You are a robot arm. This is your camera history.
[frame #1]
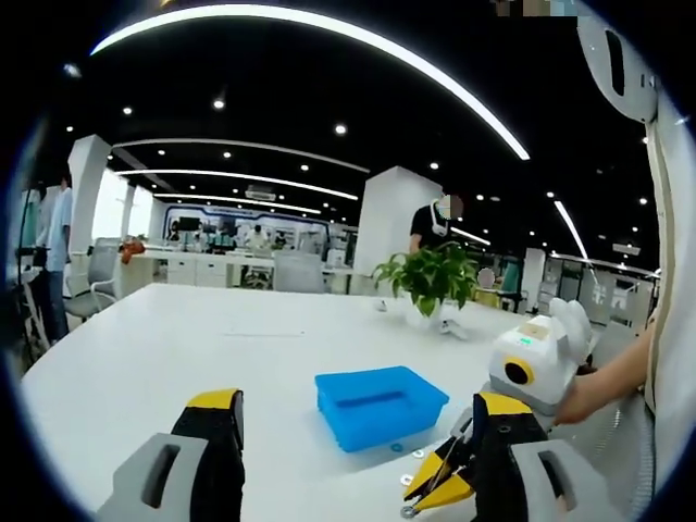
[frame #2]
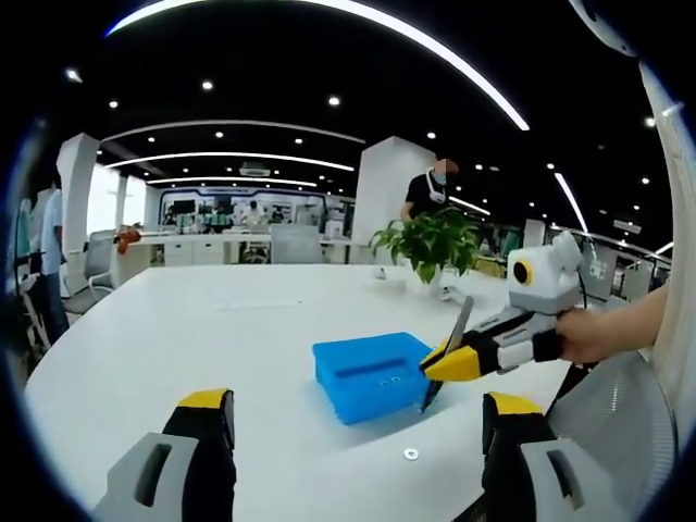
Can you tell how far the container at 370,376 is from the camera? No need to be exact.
Approximately 0.3 m

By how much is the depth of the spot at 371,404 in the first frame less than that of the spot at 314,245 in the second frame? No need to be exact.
1.5 m

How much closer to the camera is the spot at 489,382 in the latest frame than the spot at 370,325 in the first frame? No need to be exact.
0.5 m

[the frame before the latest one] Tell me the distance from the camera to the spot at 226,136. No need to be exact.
Approximately 2.5 m

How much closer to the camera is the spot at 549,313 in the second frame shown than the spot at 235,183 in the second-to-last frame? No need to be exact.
4.2 m

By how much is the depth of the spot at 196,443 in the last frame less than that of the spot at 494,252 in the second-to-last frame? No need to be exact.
4.4 m

